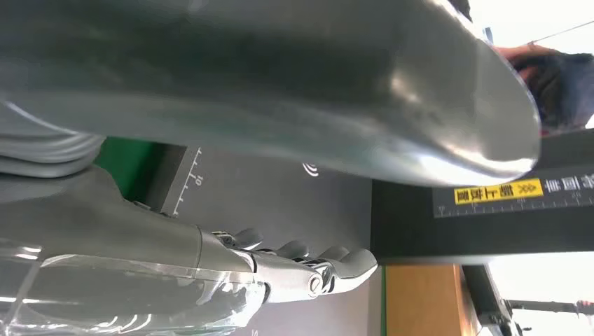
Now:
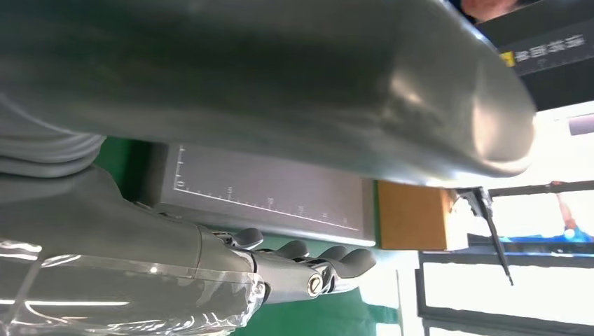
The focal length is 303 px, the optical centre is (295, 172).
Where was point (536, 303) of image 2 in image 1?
out of view
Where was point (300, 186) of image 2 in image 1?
[299, 319]
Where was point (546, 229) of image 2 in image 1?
out of view
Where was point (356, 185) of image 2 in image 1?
[366, 310]
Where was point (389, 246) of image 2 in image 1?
out of view
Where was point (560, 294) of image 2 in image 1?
out of view
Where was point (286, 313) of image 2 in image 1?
out of view
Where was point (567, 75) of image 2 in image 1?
out of view
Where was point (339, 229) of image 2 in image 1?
out of view
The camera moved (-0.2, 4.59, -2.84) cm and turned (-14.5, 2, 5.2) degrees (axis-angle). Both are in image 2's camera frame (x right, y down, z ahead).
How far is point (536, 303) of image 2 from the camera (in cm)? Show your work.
In image 1: out of view, so can't triangulate
Estimated depth ≈ 215.0 cm
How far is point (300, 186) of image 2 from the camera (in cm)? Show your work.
In image 1: (299, 319)
Lens distortion: small
Corrected for the turn = (299, 319) rotated by (14.5, -2, -5.2) degrees = (297, 233)
Shift in y = 233 − 186 = 47 px
Pixels from centre = 233 − 172 = 61 px
Depth = (focal length × move down − pixels from centre × move ahead) ÷ shift = (303 × 4.59 − 61 × (-2.84)) ÷ 47 = (1390.77 − (-173.24)) ÷ 47 = 1564.01 ÷ 47 = 33.3 cm
